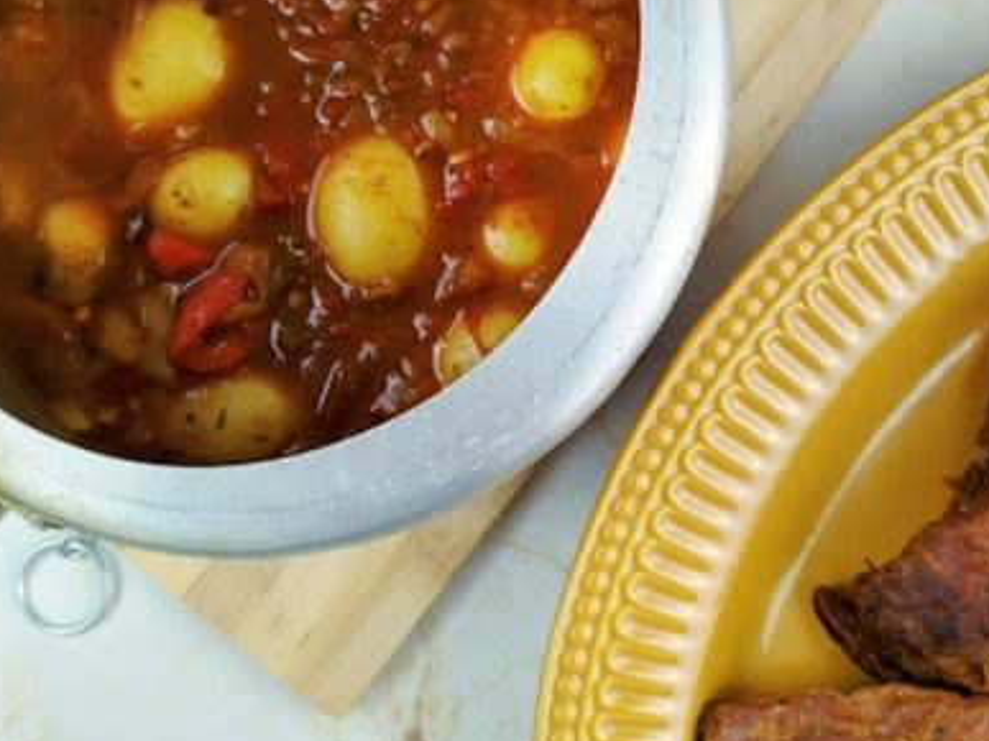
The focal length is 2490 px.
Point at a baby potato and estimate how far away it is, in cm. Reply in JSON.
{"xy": [371, 213], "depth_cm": 62.1}
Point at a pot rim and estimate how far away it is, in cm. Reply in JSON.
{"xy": [461, 412], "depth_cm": 56.6}
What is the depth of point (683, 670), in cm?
72.1
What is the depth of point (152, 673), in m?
0.785
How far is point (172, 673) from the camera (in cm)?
78.5
